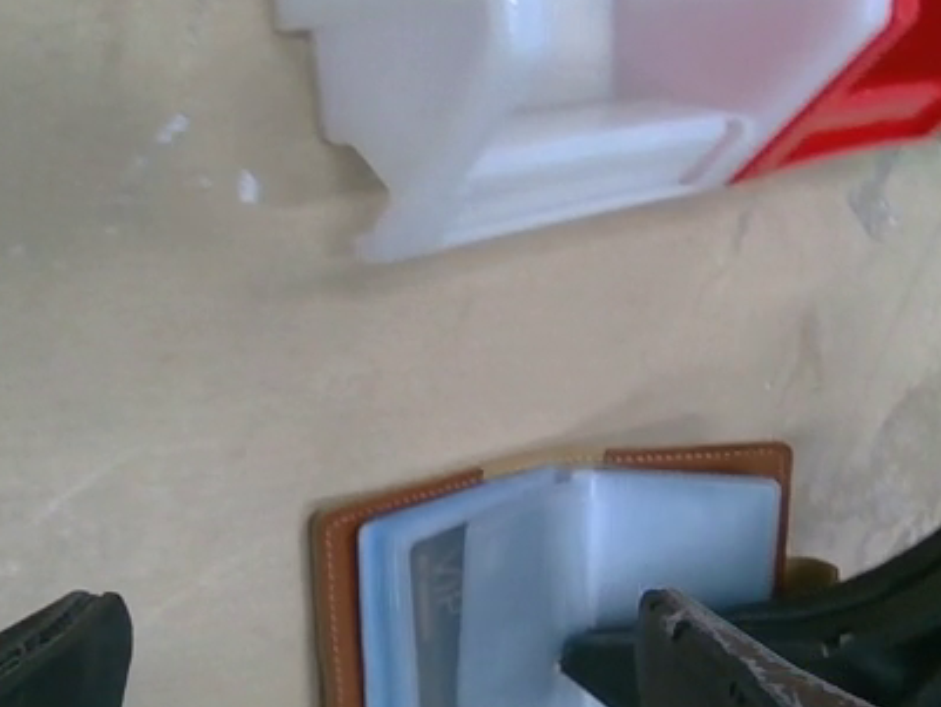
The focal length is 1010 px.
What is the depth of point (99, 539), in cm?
22.4
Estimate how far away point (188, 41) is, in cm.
21.2
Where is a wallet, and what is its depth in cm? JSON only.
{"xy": [763, 461], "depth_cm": 34.5}
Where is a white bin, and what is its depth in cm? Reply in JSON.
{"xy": [585, 27], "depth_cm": 28.0}
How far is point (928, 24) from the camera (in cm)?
32.9
